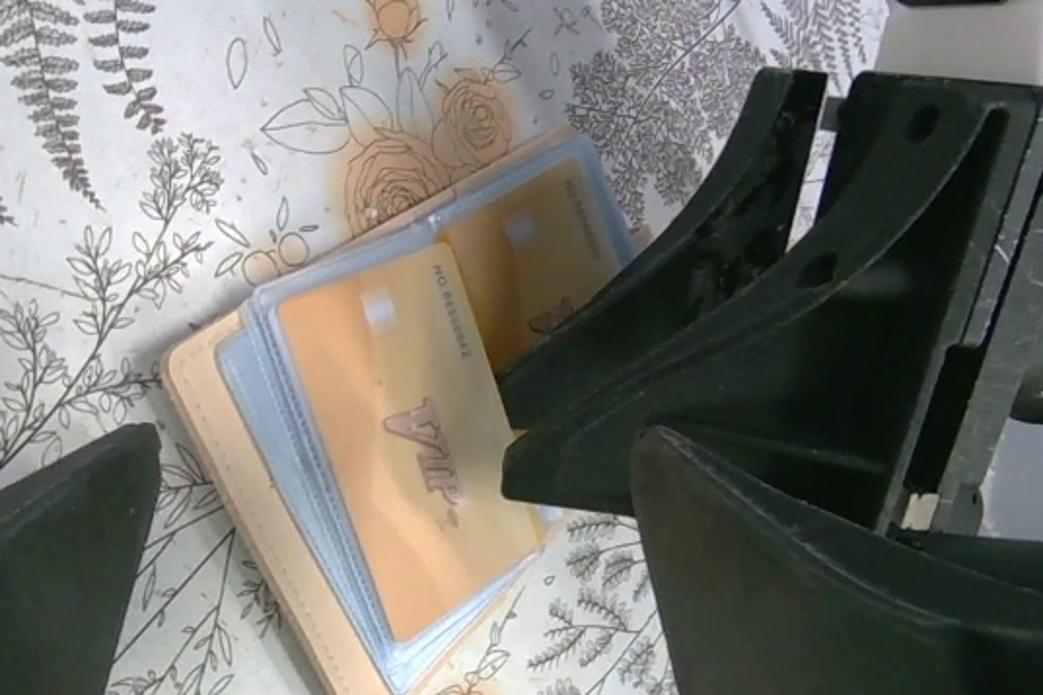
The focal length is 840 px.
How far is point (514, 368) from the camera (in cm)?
22.5
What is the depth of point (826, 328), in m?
0.175
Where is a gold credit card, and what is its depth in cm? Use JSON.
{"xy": [378, 328], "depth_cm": 19.9}
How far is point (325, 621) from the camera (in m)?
0.191
